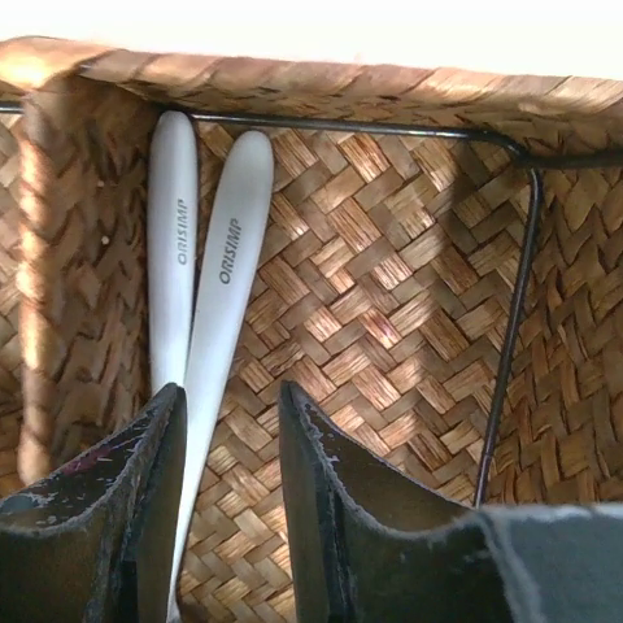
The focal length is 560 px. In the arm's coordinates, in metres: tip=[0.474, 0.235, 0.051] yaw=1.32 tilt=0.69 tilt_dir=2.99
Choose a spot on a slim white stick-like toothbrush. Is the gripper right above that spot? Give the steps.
Slim white stick-like toothbrush: pixel (171, 174)
Where the gripper would land: (240, 365)
Error right in the image ≈ -0.018 m
Error up in the image ≈ 0.056 m
Image right, in the arm's axes = (cos(yaw), sin(yaw)) = (cos(1.32), sin(1.32)) = (0.248, 0.969)
Image up, in the arm's axes = (-sin(yaw), cos(yaw)) = (-0.969, 0.248)
Move = error right · image right + error up · image up = -0.018 · (0.248, 0.969) + 0.056 · (-0.969, 0.248) = (-0.059, -0.004) m
Target = tip + move = (0.474, 0.235) + (-0.059, -0.004) = (0.415, 0.231) m
Distance to move = √((-0.059)² + (-0.004)²) = 0.059 m
Lined up (within 0.02 m)? 0.059 ≥ 0.02, so no
